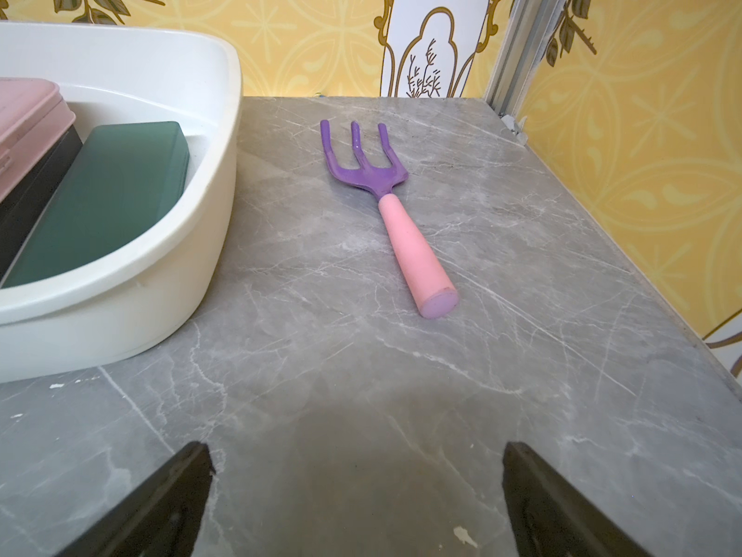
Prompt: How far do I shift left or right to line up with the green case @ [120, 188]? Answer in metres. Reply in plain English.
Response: The sideways correction needed to align the end effector with the green case @ [120, 188] is 0.160 metres to the left.

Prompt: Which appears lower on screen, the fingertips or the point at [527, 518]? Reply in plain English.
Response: The point at [527, 518] is lower in the picture.

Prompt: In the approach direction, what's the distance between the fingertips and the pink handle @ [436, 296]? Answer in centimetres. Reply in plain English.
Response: The axial distance from the jaws to the pink handle @ [436, 296] is 10.4 centimetres.

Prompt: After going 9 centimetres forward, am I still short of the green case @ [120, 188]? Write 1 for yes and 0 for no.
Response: 1

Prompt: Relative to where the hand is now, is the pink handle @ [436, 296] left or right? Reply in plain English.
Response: With respect to the fingers, the pink handle @ [436, 296] is located on the right.

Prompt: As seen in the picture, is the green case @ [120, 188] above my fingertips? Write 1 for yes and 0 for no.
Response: 1.

